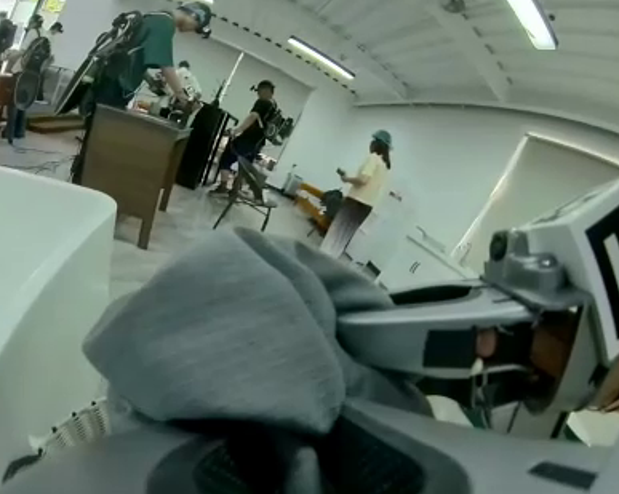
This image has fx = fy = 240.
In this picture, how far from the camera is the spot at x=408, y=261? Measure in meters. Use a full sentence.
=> The distance from the camera to the spot at x=408, y=261 is 2.364 m.
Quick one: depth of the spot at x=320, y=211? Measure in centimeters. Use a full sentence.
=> The spot at x=320, y=211 lies at roughly 397.3 cm from the camera.
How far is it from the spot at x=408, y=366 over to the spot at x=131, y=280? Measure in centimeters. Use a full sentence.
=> In the real scene, the spot at x=408, y=366 and the spot at x=131, y=280 are separated by 133.1 cm, point to point.
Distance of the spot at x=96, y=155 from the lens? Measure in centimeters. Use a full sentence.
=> The estimated depth of the spot at x=96, y=155 from the camera is 97.9 cm.
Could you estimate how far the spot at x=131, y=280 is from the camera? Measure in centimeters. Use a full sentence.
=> Looking through the camera, the spot at x=131, y=280 is about 103.9 cm away.
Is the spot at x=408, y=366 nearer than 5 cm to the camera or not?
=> no
